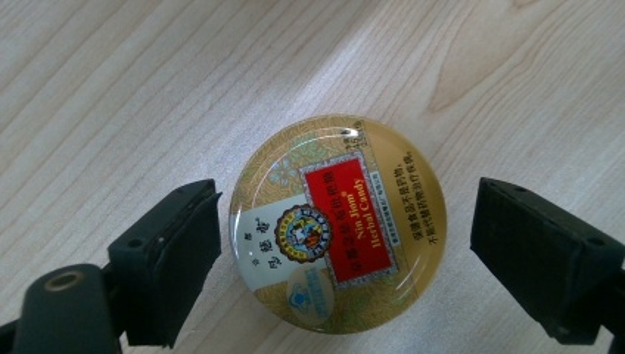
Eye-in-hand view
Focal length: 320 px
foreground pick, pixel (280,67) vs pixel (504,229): pixel (504,229)
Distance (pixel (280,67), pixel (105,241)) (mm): 98
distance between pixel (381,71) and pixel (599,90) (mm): 93
